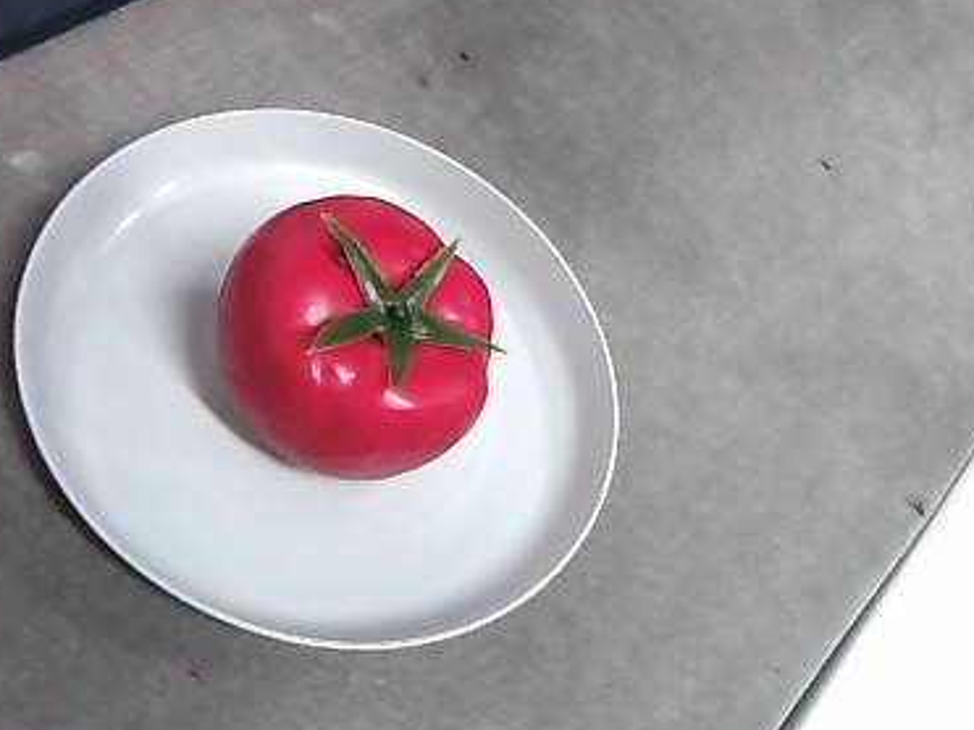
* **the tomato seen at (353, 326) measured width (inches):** 3.0
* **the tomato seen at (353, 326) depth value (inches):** 13.2
